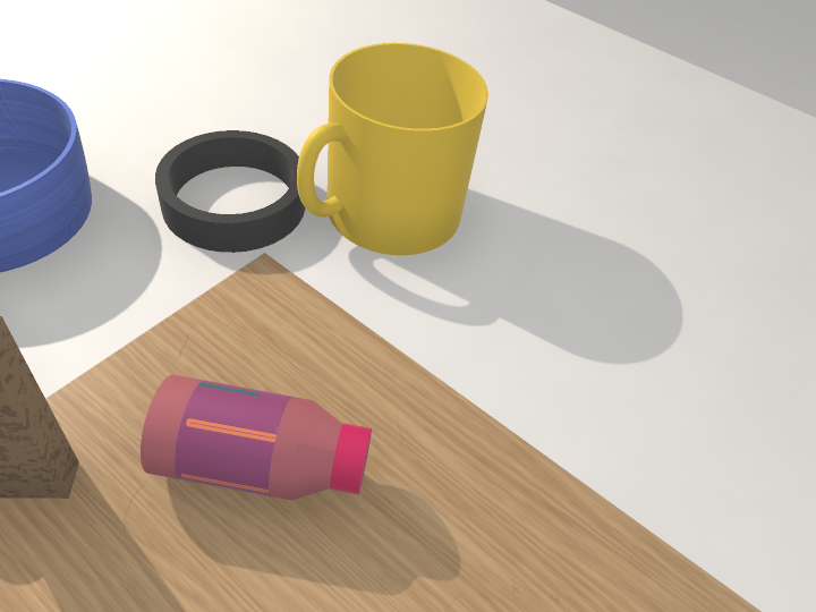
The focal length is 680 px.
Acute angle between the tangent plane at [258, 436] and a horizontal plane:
23 degrees
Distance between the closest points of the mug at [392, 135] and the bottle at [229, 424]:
12.8 centimeters
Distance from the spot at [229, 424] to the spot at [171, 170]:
20.8 centimeters
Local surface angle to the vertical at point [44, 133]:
5 degrees
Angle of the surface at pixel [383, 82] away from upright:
0 degrees
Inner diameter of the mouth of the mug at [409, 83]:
8.7 centimeters
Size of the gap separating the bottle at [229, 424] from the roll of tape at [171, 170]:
11.2 centimeters
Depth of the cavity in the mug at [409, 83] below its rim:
8.8 centimeters
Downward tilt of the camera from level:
49 degrees
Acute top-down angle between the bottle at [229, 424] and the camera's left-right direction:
8 degrees
